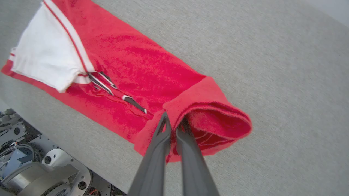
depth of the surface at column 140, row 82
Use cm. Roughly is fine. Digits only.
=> 20
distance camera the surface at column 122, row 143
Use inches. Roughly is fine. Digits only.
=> 8
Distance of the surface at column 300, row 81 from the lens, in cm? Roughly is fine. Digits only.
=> 22
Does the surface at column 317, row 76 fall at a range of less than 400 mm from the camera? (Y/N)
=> Y
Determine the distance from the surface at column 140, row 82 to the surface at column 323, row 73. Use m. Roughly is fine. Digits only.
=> 0.32
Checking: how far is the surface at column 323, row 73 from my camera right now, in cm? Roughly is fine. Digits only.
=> 22
